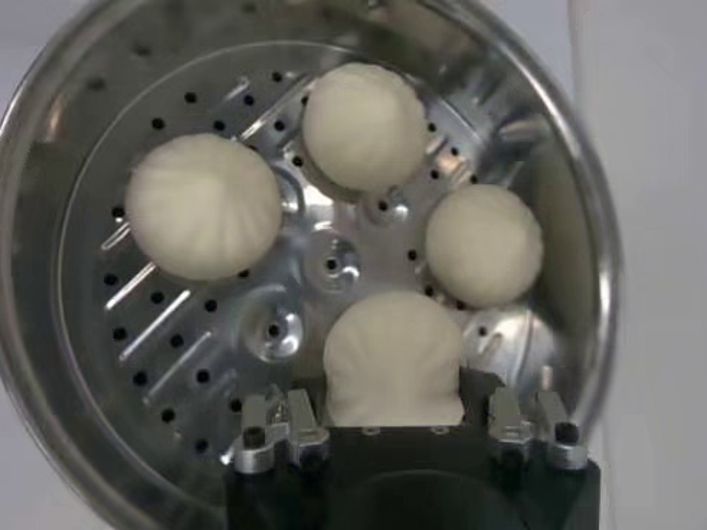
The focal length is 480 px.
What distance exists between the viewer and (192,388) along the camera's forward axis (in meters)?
0.250

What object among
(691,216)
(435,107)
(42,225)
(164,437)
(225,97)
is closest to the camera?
(42,225)

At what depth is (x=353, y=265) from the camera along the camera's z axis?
291 mm

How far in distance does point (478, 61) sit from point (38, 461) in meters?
0.412

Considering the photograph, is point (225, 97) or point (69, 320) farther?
point (225, 97)

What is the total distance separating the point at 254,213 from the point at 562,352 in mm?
186

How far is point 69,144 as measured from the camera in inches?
8.89

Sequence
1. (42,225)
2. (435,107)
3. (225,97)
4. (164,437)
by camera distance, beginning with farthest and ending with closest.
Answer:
(435,107)
(225,97)
(164,437)
(42,225)

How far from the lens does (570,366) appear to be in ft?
0.837

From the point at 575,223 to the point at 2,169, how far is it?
27.9 centimetres

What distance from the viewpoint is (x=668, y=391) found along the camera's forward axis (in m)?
0.438

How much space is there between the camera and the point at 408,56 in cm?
30.5

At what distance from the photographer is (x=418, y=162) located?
0.952 ft

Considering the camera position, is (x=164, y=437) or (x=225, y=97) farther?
(x=225, y=97)

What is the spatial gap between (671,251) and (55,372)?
0.497m

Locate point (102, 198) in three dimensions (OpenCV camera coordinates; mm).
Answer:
(-129, -35, 252)

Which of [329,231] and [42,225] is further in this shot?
[329,231]

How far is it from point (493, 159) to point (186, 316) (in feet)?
0.730

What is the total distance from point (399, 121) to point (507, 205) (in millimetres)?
82

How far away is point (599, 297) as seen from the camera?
0.256 meters

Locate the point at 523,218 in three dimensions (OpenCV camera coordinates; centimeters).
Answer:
(10.1, -2.8, 27.9)

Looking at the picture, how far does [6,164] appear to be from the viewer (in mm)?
184

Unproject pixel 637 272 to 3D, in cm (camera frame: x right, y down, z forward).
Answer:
(29.3, 0.8, 47.8)
